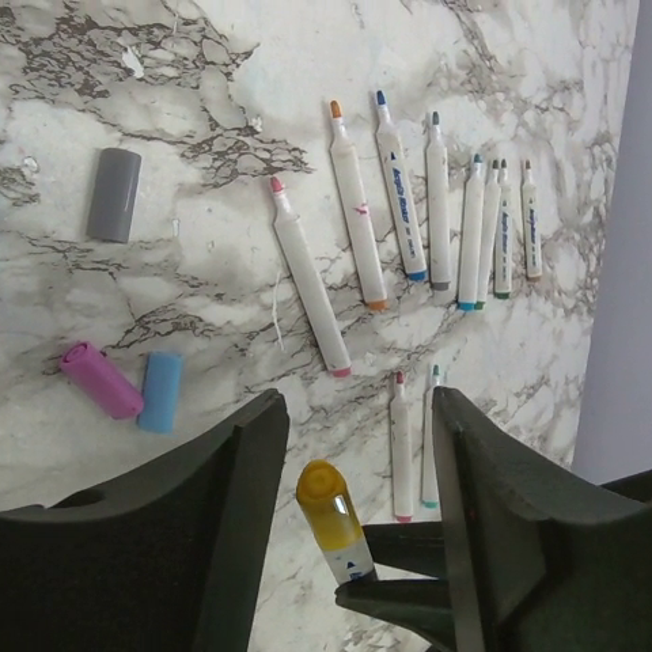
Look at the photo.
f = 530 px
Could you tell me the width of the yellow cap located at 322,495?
1.2 cm
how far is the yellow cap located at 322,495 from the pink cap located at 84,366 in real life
10.1 cm
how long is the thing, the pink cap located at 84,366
3.2 cm
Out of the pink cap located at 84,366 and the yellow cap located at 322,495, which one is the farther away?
the pink cap
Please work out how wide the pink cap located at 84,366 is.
1.3 cm
